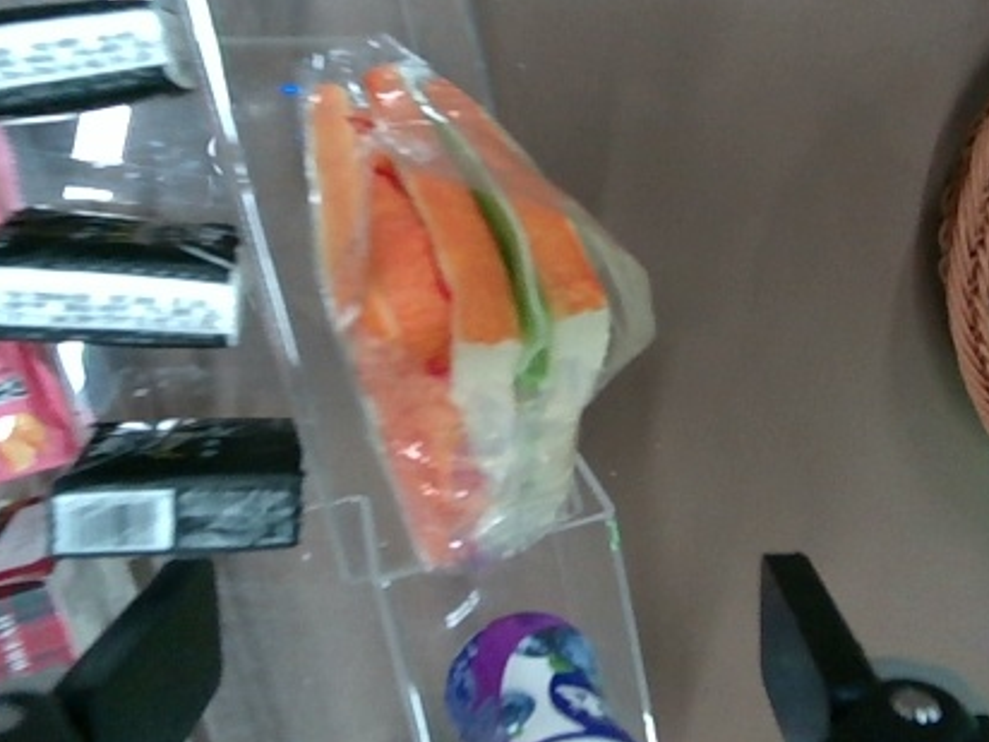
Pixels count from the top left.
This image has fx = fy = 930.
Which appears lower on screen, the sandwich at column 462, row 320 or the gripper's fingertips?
the gripper's fingertips
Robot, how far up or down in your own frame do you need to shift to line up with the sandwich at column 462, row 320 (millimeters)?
up by 36mm
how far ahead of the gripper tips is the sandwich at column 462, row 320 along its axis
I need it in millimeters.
about 26mm
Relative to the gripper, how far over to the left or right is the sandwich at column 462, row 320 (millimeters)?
left by 8mm
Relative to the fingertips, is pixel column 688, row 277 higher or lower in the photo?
higher
